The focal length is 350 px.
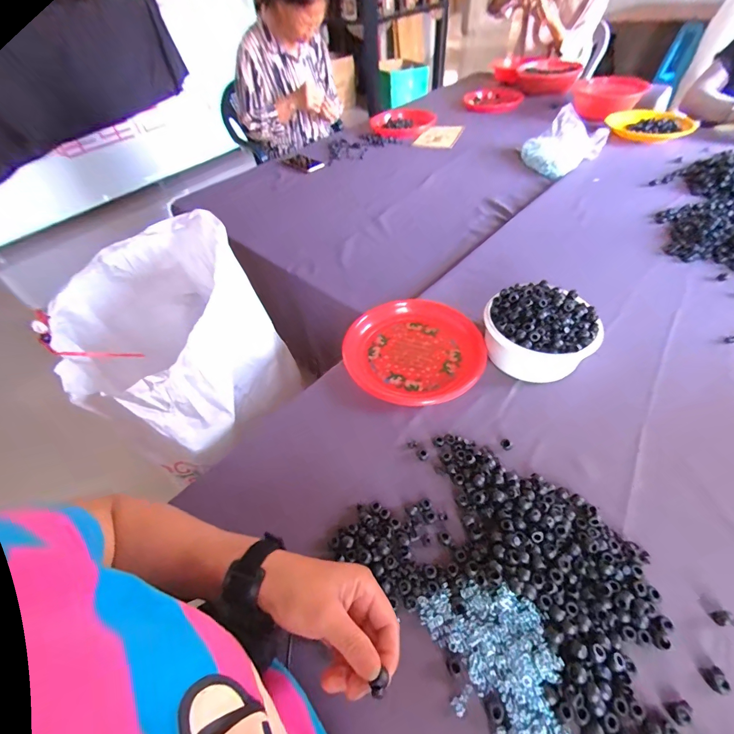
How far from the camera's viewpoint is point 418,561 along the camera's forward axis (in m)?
0.396

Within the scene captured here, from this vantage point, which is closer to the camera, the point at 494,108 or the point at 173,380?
the point at 173,380

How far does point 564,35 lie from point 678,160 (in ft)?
3.796

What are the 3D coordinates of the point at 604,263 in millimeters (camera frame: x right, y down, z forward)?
(501, -219, 744)

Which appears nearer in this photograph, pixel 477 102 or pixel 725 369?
pixel 725 369

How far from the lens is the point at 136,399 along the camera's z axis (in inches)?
17.72

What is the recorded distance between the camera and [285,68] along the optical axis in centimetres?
134.5

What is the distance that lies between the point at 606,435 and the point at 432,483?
25.3 cm

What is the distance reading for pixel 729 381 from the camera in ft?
1.734

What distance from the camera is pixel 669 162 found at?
1028 millimetres

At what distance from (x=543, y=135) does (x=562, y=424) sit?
112.7 cm

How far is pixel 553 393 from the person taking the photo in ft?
1.761

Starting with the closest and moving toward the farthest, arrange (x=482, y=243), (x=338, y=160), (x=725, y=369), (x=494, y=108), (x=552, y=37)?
(x=725, y=369) → (x=482, y=243) → (x=338, y=160) → (x=494, y=108) → (x=552, y=37)

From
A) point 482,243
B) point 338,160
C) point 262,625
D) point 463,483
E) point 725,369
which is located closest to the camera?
point 262,625

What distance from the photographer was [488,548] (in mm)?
394

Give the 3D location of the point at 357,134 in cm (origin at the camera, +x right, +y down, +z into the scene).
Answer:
(-4.0, -94.4, 143.1)

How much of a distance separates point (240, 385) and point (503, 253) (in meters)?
0.626

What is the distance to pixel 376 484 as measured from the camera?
0.472m

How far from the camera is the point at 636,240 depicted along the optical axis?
2.611 ft

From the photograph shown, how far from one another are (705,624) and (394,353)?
46.9 cm

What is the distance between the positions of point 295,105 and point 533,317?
1.369 meters

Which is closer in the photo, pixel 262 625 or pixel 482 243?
pixel 262 625

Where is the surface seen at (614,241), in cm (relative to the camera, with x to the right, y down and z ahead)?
(55.8, -28.2, 79.6)
